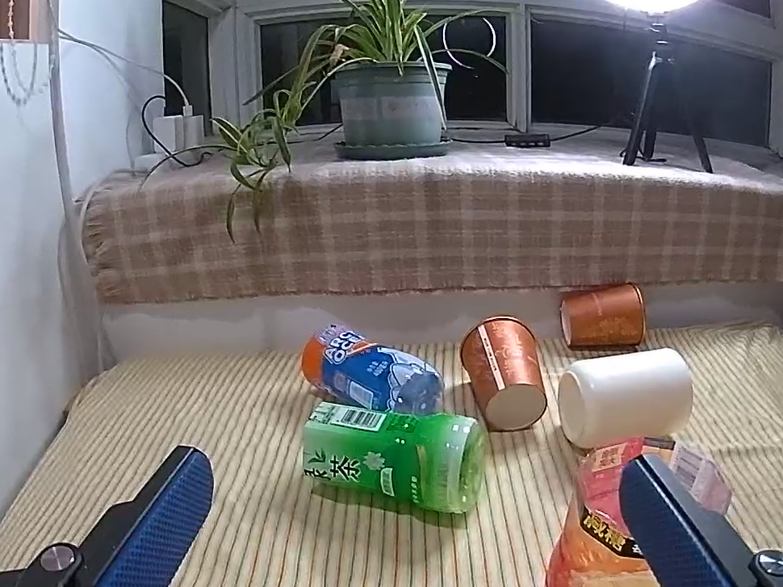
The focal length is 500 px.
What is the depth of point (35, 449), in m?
0.411
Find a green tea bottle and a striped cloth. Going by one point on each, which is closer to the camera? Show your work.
Green tea bottle: at (429, 461), depth: about 30.1 cm
Striped cloth: at (459, 220), depth: about 51.4 cm
Depths: 30.1 < 51.4
Closer to the camera: green tea bottle
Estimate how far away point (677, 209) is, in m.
0.515
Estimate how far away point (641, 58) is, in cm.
114.6
